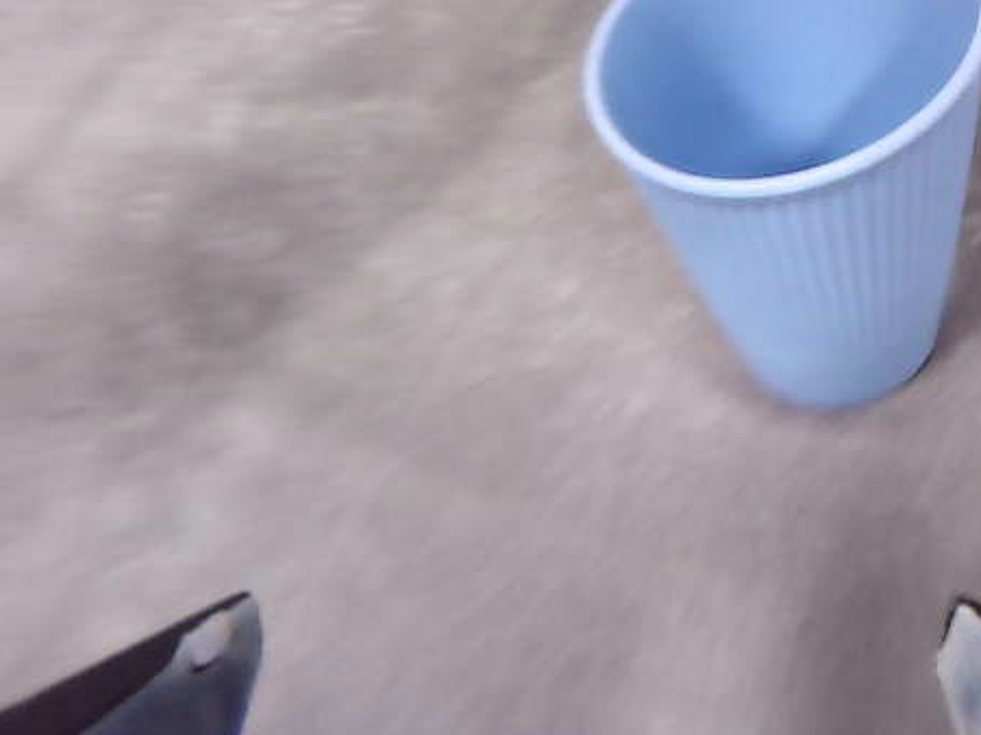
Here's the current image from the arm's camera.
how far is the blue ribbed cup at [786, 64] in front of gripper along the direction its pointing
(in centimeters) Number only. 14.7
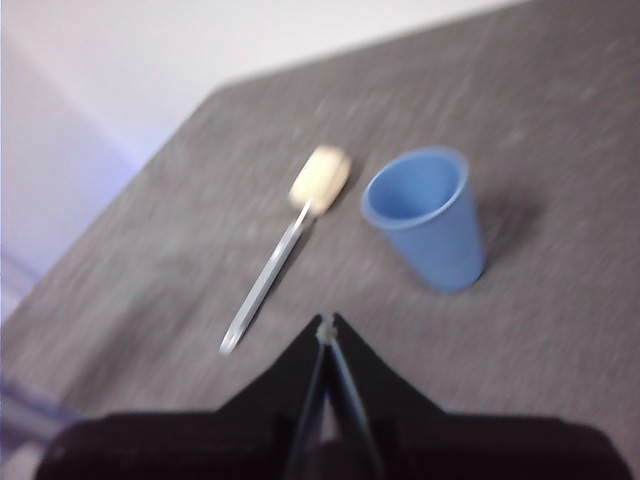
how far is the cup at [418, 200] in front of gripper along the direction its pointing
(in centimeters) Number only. 26.8
